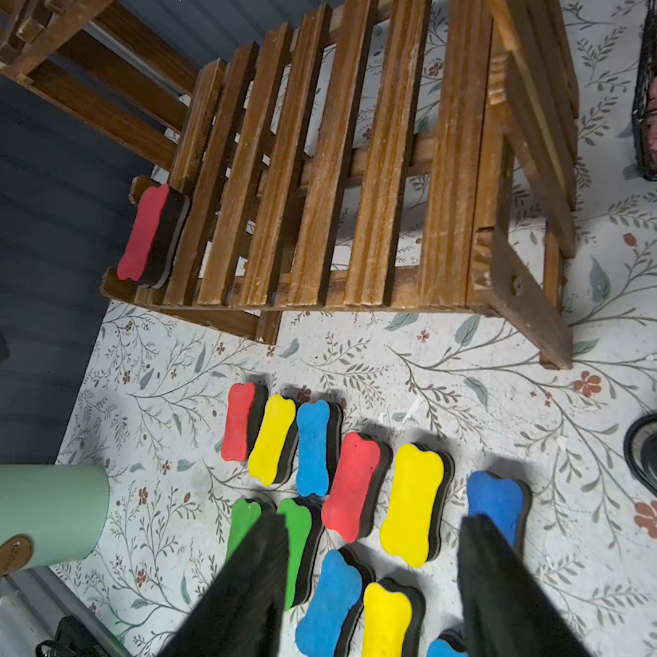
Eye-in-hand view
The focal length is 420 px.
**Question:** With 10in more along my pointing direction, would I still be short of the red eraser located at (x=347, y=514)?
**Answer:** No.

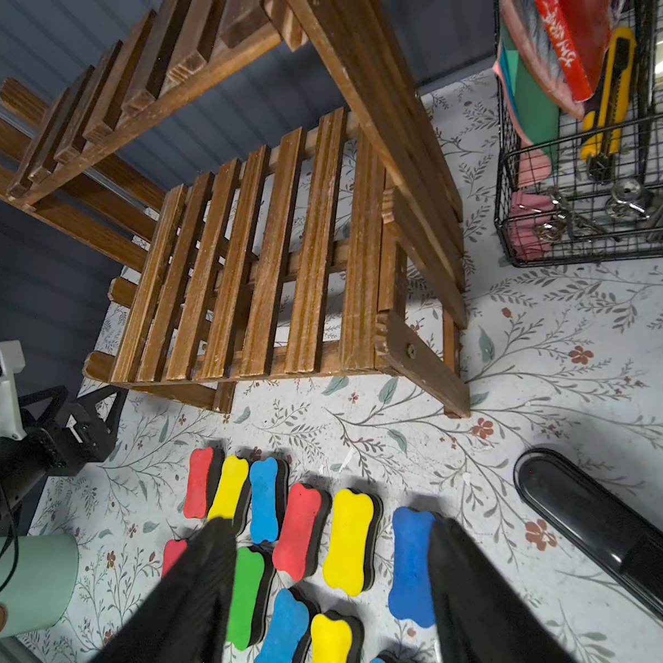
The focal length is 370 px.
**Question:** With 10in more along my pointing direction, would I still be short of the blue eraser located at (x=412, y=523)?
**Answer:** No.

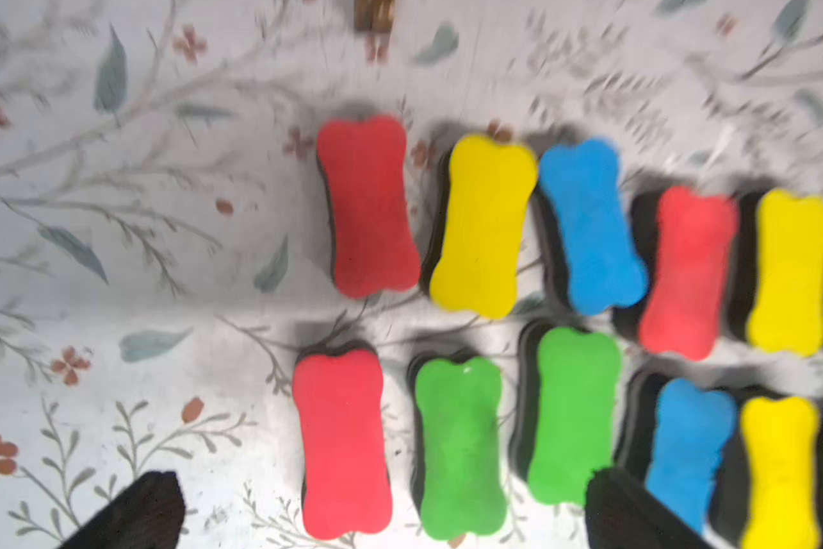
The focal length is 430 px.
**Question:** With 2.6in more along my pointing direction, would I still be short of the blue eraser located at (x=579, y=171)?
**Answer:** Yes.

